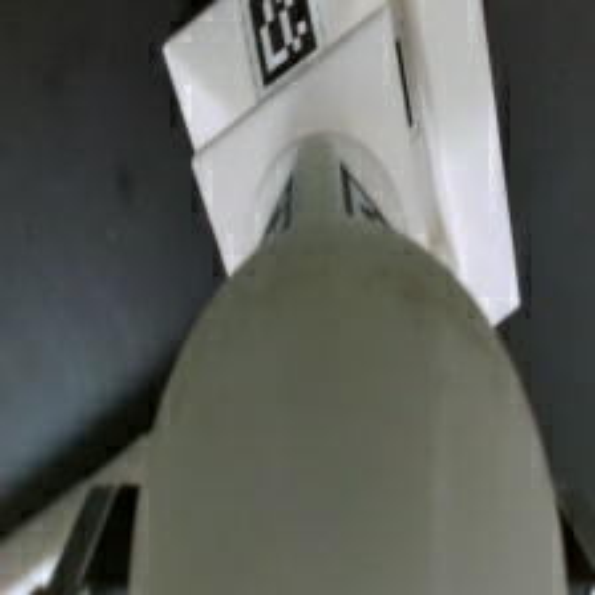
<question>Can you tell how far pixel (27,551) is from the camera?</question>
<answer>~208 mm</answer>
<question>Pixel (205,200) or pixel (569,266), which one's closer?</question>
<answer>Pixel (205,200)</answer>
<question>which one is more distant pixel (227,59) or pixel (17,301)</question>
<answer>Pixel (17,301)</answer>
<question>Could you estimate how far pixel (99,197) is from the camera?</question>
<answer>~179 mm</answer>
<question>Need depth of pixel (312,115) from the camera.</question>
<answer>~113 mm</answer>
